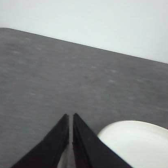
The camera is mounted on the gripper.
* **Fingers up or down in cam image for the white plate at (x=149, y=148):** down
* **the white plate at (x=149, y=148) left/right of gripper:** right
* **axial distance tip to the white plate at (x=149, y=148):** 0.15 m
